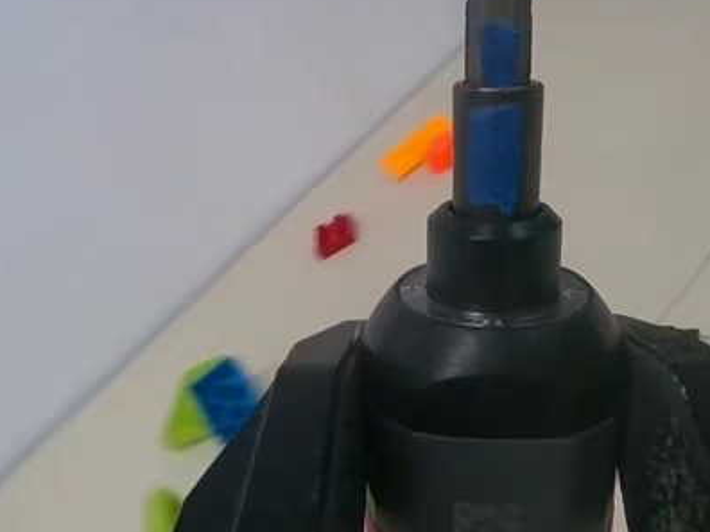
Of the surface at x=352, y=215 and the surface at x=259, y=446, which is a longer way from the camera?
The surface at x=352, y=215
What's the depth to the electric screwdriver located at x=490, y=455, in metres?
0.079 m
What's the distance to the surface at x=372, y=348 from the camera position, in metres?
0.087 m
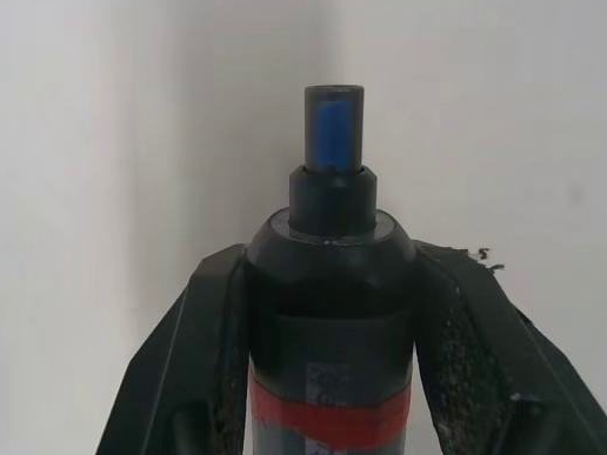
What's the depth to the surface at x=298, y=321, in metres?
0.079 m
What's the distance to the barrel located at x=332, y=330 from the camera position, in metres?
0.078 m
